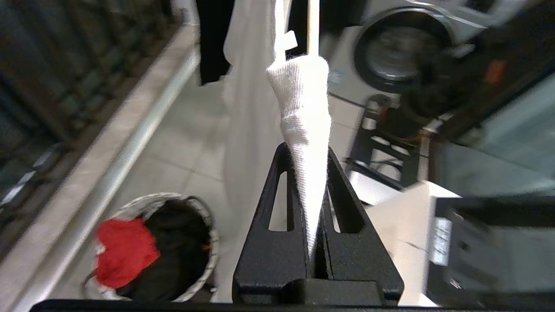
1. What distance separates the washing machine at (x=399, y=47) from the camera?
1480mm
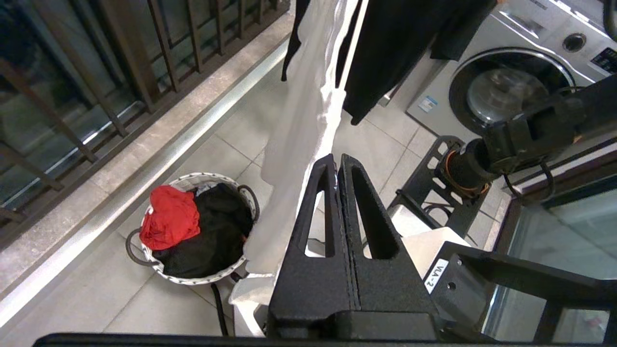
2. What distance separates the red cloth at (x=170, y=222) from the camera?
980mm
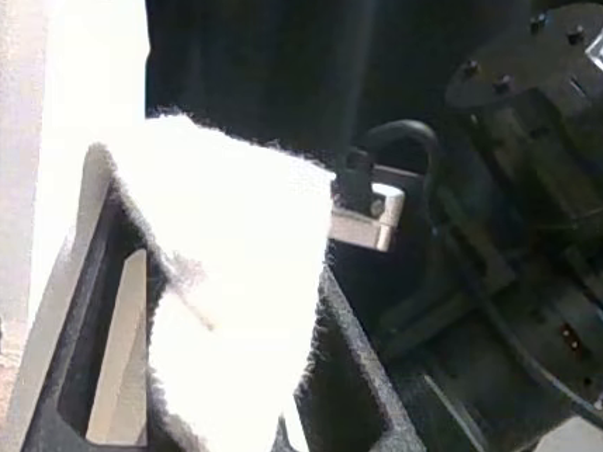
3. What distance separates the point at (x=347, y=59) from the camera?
600mm
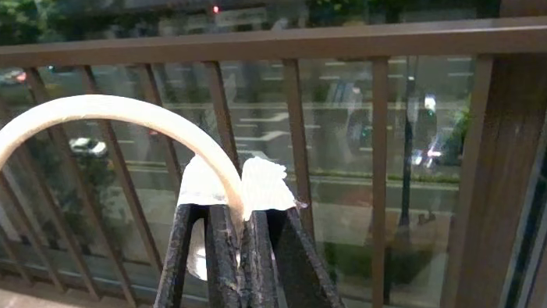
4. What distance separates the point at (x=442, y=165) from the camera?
832mm
